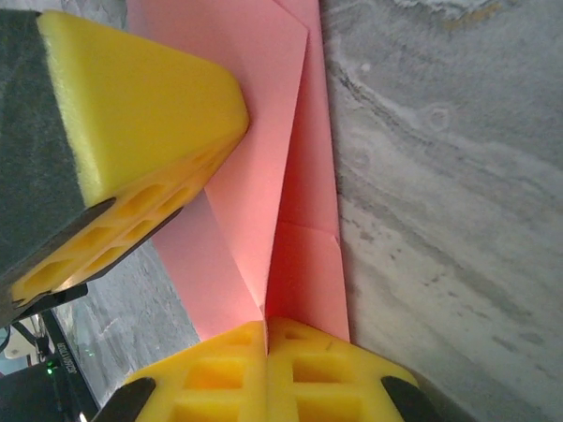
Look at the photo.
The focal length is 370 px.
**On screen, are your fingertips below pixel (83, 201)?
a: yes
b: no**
a

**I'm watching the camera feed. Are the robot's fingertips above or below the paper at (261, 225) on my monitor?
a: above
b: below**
b

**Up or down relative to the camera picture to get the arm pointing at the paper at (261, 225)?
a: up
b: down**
a

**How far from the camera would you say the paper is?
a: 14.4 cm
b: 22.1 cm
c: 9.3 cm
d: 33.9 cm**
c

